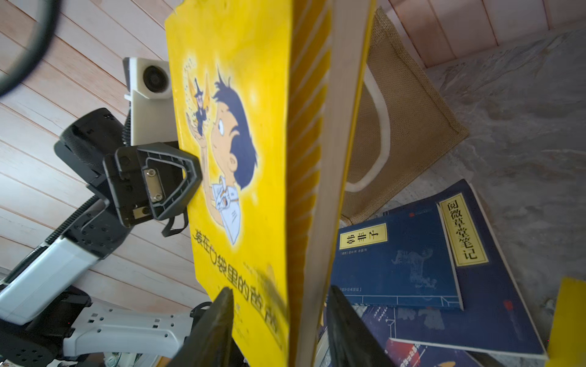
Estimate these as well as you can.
**Question:** Before grasping the yellow cartoon book at (267, 61), what lateral and vertical alignment move is needed? Report lengths in millimeters. A rough figure will do. Don't use digits.
**Answer:** Six millimetres to the left / ninety millimetres up

**Question:** To grab the yellow label at (467, 247), do I steer left or right?
**Answer:** Right

**Question:** Is the navy book at (393, 265) leftward or rightward of the gripper?
**Answer:** Right

**Question:** How far is the navy book at (393, 265) beyond where the jaws currently end, along the gripper axis? Report lengths in millimeters. A rough figure will do. Don't use digits.
**Answer:** One hundred fifty-three millimetres

